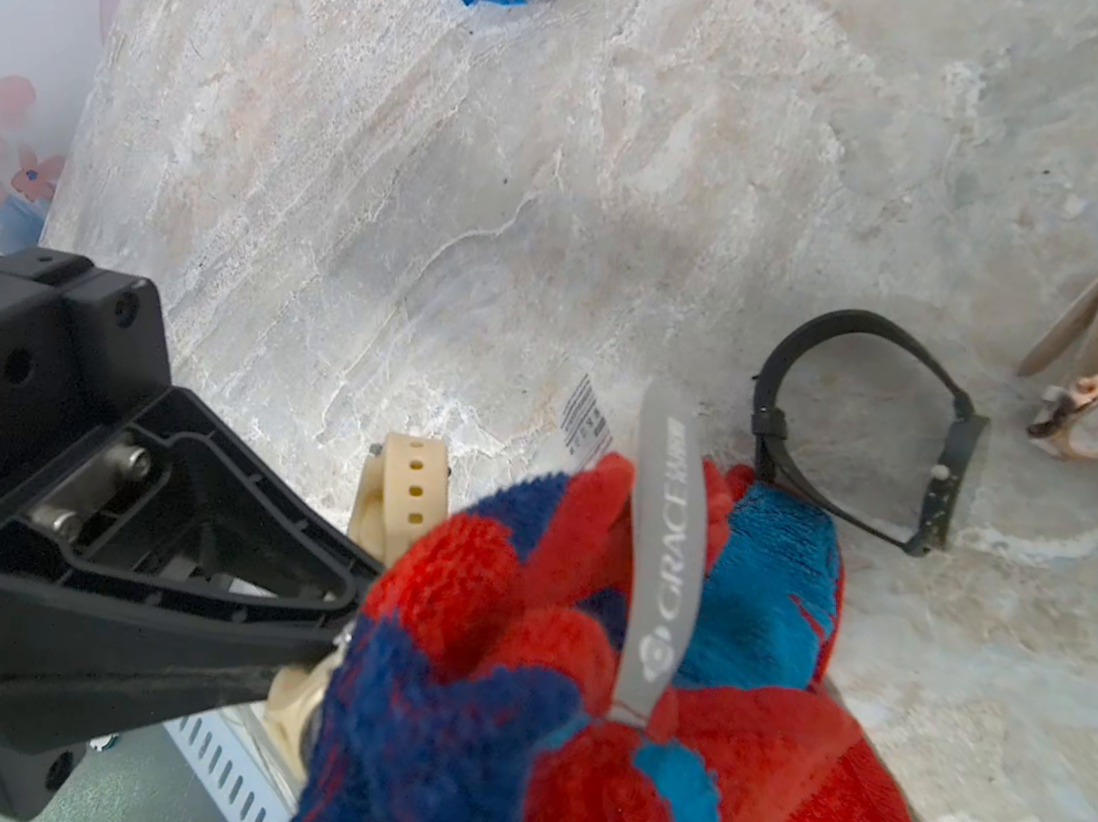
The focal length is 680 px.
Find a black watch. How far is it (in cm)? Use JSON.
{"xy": [775, 466], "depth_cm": 24.5}
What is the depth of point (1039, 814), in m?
0.205
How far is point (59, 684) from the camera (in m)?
0.129
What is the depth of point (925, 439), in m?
0.228
